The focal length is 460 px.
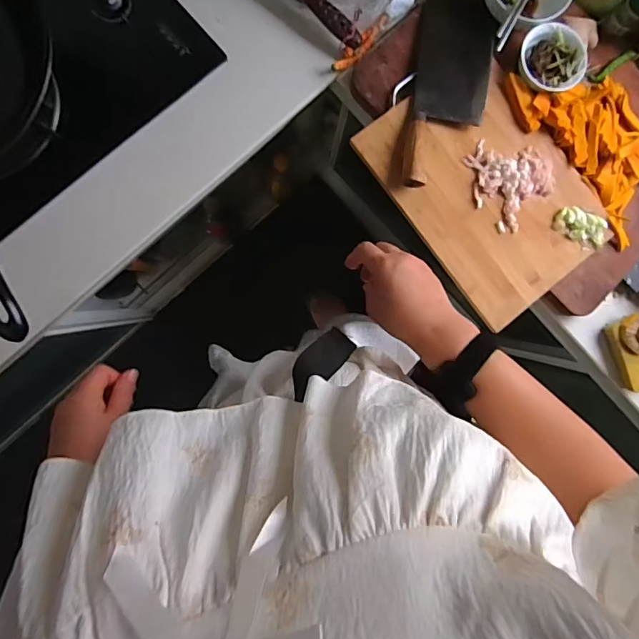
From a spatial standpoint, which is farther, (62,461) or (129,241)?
(129,241)

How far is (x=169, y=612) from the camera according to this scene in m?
0.21

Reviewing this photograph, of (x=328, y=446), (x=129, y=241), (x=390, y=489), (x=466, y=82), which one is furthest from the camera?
(x=129, y=241)

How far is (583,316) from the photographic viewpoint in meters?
0.68

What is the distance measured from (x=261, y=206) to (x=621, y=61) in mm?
924

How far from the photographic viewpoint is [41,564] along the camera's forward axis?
0.24 metres

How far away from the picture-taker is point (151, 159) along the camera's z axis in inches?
25.43

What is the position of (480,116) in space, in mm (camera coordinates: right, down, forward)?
(226, -285, 594)

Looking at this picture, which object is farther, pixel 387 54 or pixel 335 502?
pixel 387 54

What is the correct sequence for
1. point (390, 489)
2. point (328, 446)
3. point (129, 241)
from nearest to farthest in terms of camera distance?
point (390, 489) < point (328, 446) < point (129, 241)

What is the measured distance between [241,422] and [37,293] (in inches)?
18.26

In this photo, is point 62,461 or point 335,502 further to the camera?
point 62,461

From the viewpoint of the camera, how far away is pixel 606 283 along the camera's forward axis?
64.6 centimetres

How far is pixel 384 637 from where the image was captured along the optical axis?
0.580 feet

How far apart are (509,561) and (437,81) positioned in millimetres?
600

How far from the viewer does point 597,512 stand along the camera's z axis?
0.648ft

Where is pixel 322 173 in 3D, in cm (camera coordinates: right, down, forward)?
(1.4, -43.3, 130.2)

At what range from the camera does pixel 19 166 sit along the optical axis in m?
0.59

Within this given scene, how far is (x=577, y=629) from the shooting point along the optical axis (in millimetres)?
157

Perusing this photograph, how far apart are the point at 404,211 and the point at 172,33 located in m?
0.41

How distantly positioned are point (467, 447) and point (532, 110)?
21.71 inches

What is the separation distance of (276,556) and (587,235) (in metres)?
0.61

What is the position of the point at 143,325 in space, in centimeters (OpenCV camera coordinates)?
(-48.0, 0.8, 131.8)
